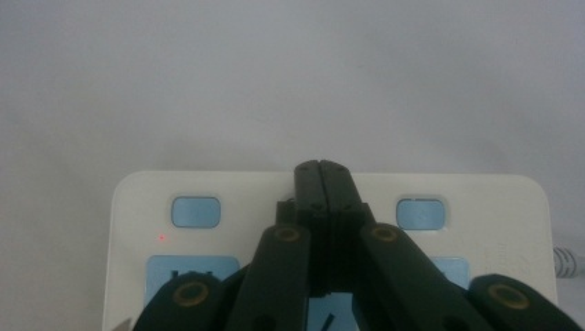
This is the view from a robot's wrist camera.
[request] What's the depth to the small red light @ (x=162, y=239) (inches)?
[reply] Approx. 4.3 in
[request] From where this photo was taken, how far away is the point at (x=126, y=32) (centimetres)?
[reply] Approx. 15.0 cm
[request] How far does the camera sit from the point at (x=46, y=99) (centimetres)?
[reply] Approx. 14.6 cm
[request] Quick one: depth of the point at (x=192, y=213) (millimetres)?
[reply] Approx. 111 mm
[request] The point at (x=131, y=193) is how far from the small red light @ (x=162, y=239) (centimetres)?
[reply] Approx. 2.1 cm
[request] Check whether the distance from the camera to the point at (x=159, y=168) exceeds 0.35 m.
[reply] No
